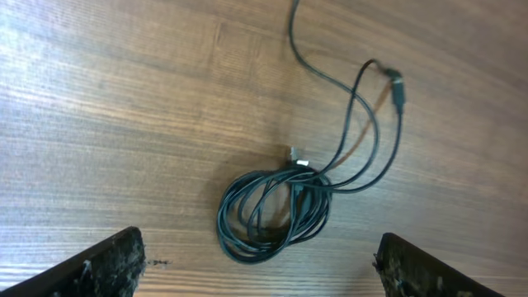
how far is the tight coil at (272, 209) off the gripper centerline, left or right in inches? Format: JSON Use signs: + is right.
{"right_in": 0.3}

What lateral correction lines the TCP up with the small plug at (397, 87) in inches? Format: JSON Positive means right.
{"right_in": 5.5}

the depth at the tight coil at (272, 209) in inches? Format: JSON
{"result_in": 10.4}

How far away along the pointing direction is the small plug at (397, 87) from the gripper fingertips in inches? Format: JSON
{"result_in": 8.4}

